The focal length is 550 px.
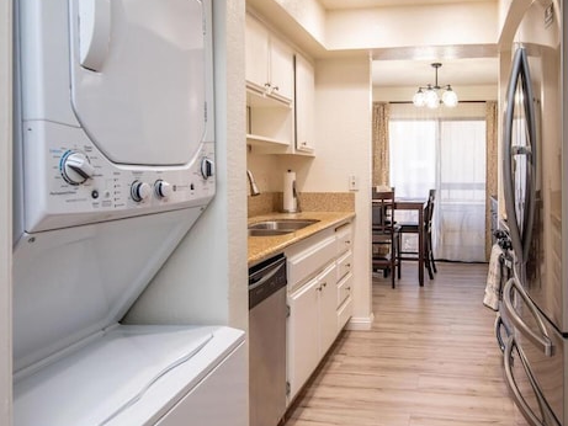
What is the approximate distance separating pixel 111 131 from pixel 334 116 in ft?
10.9

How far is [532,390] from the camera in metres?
1.82

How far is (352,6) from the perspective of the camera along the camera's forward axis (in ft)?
12.6

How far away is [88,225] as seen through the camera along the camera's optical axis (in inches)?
40.9

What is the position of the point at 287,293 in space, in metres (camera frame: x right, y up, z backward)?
(0.02, -0.36, -2.44)

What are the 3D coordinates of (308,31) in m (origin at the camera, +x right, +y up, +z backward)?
(0.16, 1.13, -3.44)

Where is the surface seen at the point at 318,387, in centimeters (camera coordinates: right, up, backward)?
(19, -96, -305)

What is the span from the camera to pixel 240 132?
5.54 ft

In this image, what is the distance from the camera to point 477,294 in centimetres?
528

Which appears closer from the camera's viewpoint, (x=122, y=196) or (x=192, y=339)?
(x=122, y=196)

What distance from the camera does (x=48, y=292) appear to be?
1094mm

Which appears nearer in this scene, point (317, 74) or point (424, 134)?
point (317, 74)

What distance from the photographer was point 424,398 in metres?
2.86

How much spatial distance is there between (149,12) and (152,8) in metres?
0.02

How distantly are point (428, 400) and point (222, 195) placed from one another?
1.86 meters

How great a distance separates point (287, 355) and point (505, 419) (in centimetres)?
110

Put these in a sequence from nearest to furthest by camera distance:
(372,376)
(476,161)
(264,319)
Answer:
(264,319), (372,376), (476,161)

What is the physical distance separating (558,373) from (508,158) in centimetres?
79

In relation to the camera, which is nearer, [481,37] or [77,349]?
[77,349]

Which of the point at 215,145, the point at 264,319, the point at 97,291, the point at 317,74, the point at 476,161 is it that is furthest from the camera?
the point at 476,161

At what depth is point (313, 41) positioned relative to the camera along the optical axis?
12.0 ft

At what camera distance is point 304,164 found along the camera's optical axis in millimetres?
4294

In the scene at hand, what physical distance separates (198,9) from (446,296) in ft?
14.5
